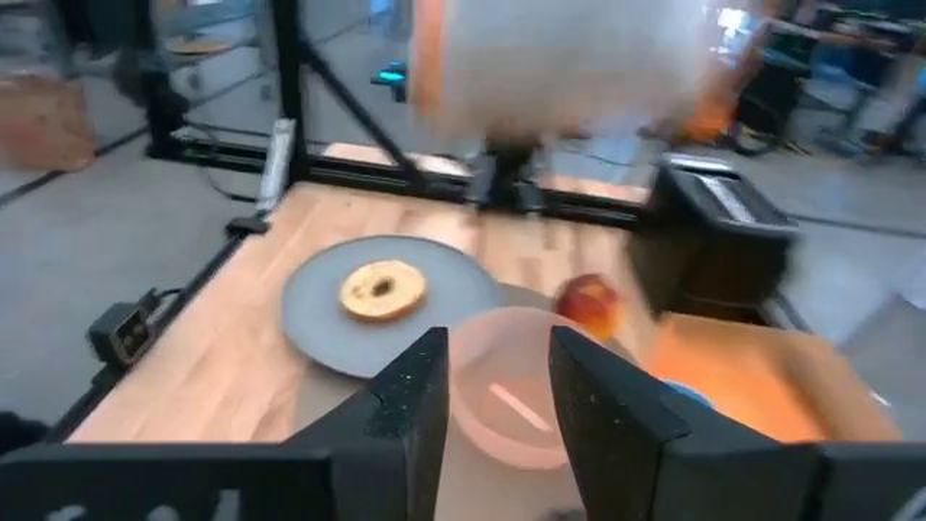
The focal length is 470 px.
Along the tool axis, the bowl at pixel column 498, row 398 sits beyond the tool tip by 30.8 cm.
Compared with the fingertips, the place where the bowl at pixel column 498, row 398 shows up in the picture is lower.
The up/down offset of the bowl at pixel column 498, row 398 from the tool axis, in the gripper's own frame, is 24.3 cm down.
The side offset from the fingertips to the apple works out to 13.1 cm to the right.
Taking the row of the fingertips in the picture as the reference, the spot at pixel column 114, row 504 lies below it.
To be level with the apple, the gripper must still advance 37.3 cm.
